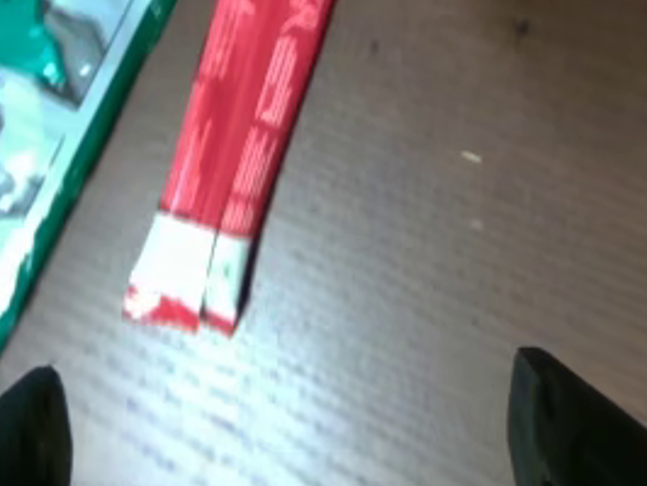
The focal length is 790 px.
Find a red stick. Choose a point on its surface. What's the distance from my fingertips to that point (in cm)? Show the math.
Where the fingertips would meet: pixel (268, 427), depth ≈ 9.5 cm
Red stick: pixel (266, 44), depth ≈ 21.0 cm
Forward = object depth − fingertip depth = 21.0 − 9.5 = 11.5 cm
Right of the fingertips ≈ -0.1 cm
Down from the fingertips ≈ -5.9 cm
Distance = √(forward² + right² + down²) = √(11.5² + (-0.1)² + (-5.9)²) = 12.9 cm
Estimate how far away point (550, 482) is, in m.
0.081
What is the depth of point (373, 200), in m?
0.217
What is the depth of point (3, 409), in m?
0.079
